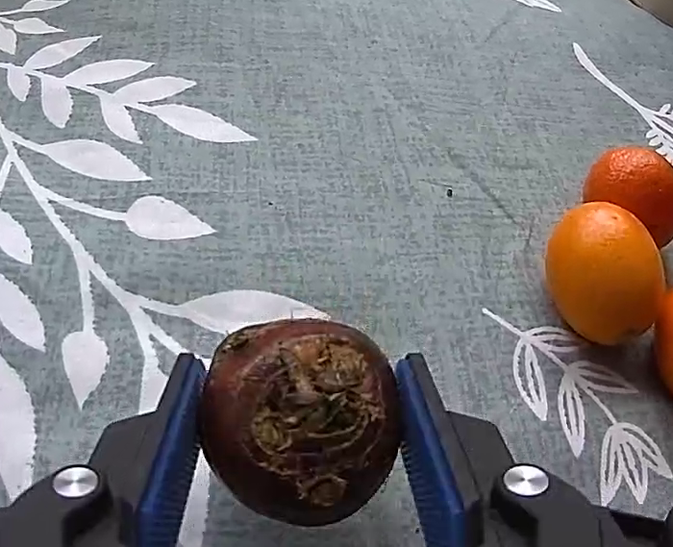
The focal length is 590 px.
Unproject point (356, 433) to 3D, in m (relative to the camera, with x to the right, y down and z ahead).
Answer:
(0.004, 0.028, 0.103)

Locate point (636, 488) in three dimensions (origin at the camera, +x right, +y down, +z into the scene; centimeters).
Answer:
(8.5, 6.2, 14.4)

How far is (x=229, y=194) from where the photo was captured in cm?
19.3

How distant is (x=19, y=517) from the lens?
66 millimetres

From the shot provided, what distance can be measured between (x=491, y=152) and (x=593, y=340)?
0.090 m

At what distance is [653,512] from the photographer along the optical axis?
139 millimetres

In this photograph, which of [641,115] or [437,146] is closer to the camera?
[437,146]

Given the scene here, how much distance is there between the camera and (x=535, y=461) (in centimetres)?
14.7

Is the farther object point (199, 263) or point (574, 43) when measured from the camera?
point (574, 43)

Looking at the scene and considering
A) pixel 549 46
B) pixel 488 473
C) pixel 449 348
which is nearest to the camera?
pixel 488 473

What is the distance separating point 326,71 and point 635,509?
203 millimetres

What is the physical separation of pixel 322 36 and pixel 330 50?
0.012 meters

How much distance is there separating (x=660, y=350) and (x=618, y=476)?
4.1 centimetres

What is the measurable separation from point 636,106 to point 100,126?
0.249 meters

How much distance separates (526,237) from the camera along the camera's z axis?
7.77 inches

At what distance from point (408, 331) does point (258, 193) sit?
6.8 centimetres

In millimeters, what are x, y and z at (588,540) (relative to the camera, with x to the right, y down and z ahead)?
(34, 36, 68)

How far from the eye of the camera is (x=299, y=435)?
0.101 m

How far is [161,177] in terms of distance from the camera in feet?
0.633

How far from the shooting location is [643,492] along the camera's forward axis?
0.470 feet

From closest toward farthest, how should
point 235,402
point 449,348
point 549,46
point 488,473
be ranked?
1. point 488,473
2. point 235,402
3. point 449,348
4. point 549,46

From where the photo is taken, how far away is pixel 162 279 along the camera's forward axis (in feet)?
0.550

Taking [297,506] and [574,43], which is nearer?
[297,506]
